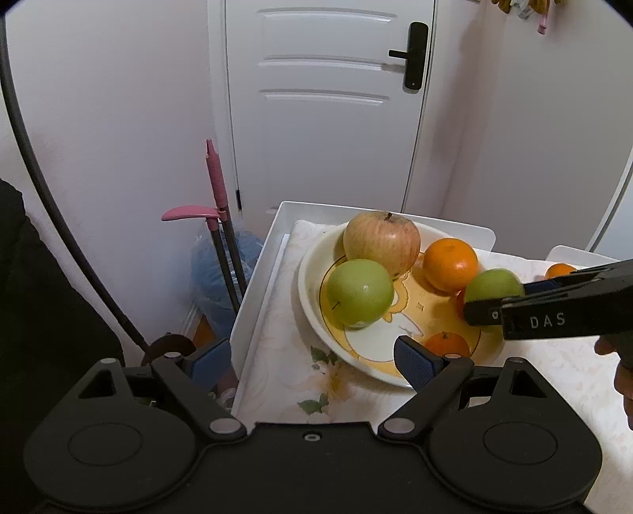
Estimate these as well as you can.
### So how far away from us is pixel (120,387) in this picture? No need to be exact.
about 0.07 metres

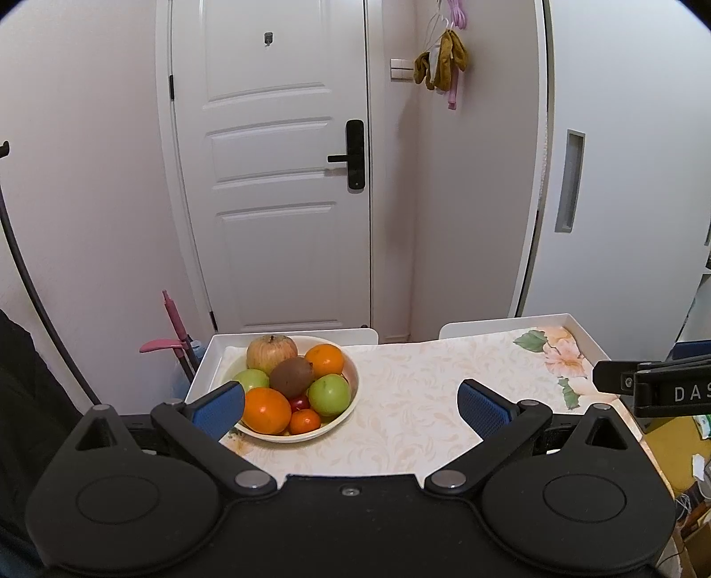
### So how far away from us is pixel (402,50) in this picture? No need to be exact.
about 0.95 metres

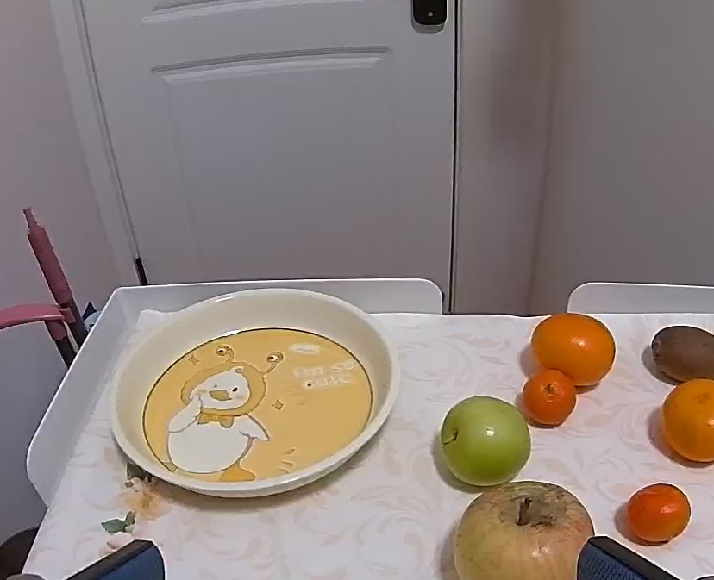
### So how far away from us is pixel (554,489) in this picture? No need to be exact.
about 0.31 metres

